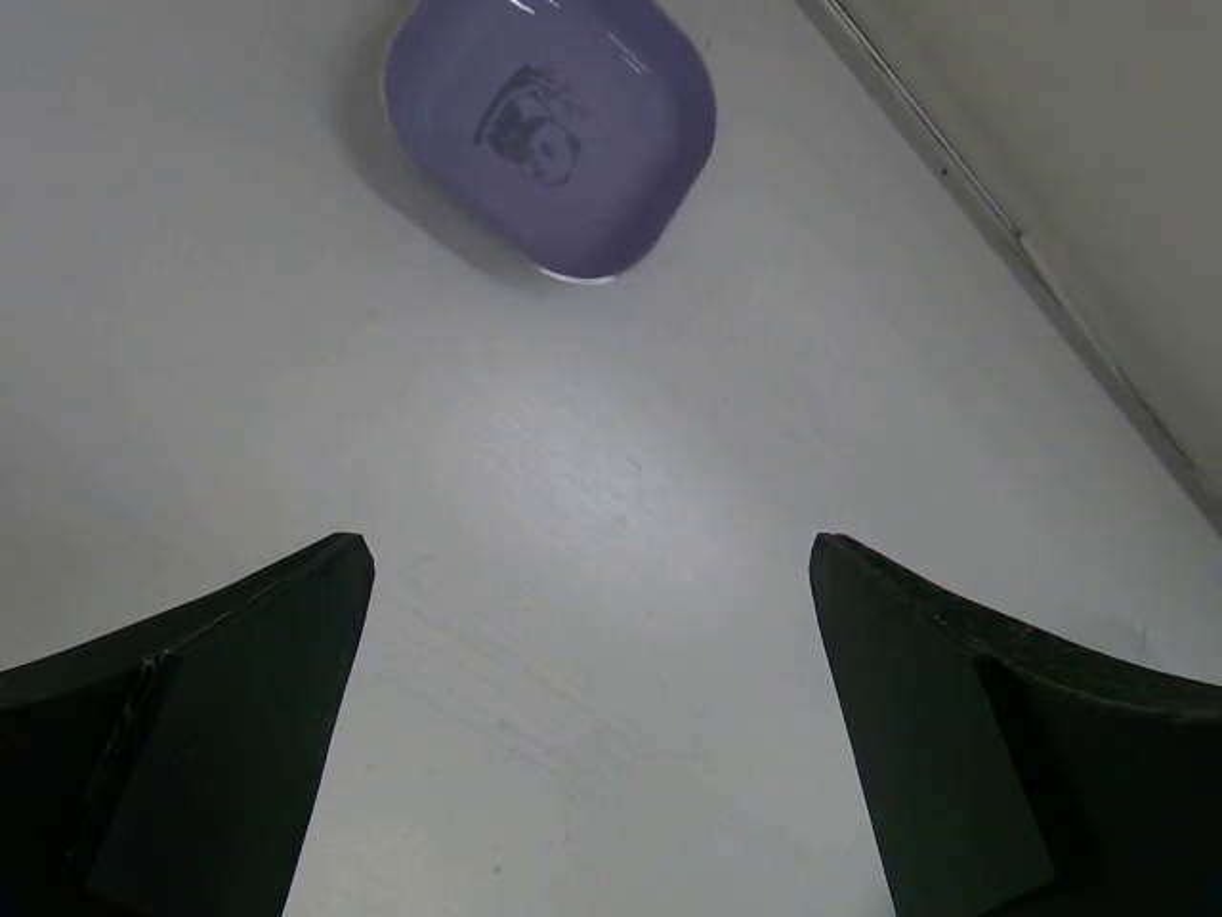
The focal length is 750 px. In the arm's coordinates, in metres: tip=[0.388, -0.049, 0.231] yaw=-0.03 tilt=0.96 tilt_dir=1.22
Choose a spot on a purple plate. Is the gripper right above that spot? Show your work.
Purple plate: at (562, 115)
Where the gripper would land: (410, 506)
Error right in the picture ≈ 0.071 m
Error up in the picture ≈ 0.191 m
Picture right, in the arm's axes = (cos(yaw), sin(yaw)) = (cos(-0.03), sin(-0.03)) = (1.000, -0.030)
Picture up, in the arm's axes = (-sin(yaw), cos(yaw)) = (0.030, 1.000)
Move = error right × picture right + error up × picture up = 0.071 × (1.000, -0.030) + 0.191 × (0.030, 1.000) = (0.077, 0.189) m
Target = tip + move = (0.388, -0.049) + (0.077, 0.189) = (0.465, 0.140) m
Length of the move = √(0.077² + 0.189²) = 0.204 m
Lined up (within 0.02 m)? 0.204 ≥ 0.02, so no
